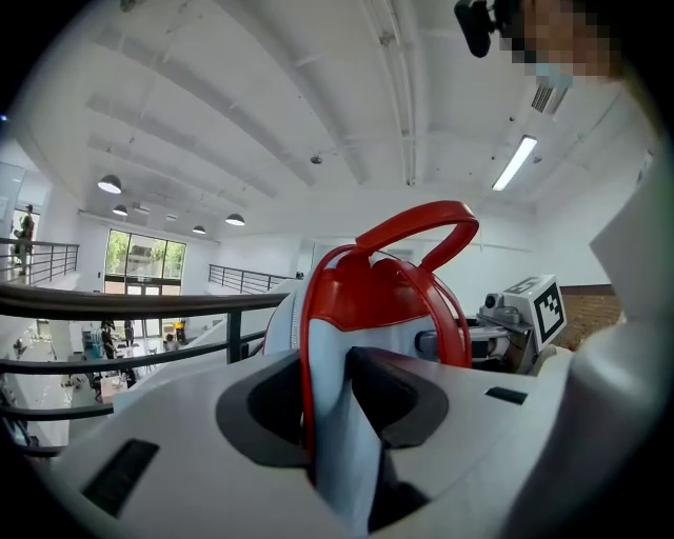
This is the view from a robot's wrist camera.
What distance is point (257, 237) from the camera at? (Unit: meters) Leave out the unit.
Answer: 5.89
How far does the camera sit from point (214, 184)? (Unit: meters) Leave out the unit.
Answer: 4.28
From the camera, how far is point (284, 287)? (Unit: meters) Leave out the unit.
Answer: 3.34
How far back from the lens is point (201, 163)? (Unit: meters) Leave out the unit.
Answer: 3.16
From point (214, 184), how far is point (413, 250)? (Unit: meters) Leave out the unit.
Answer: 7.57
